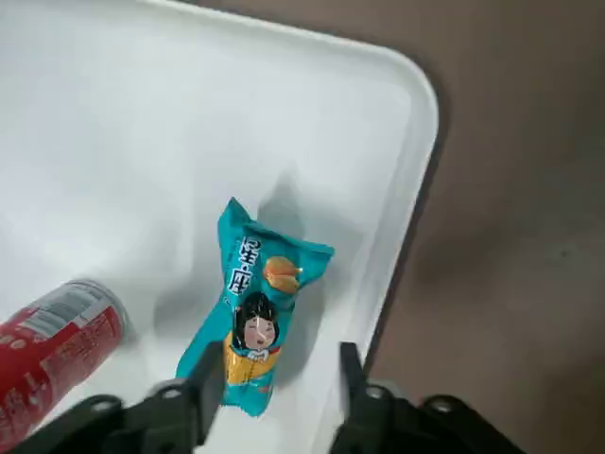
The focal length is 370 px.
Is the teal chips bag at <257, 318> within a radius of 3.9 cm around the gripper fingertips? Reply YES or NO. YES
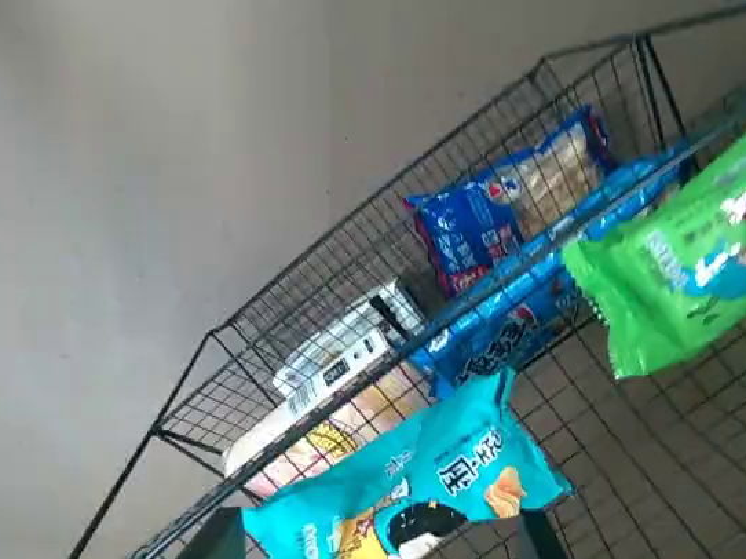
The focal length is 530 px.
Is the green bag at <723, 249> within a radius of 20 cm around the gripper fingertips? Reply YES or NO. YES
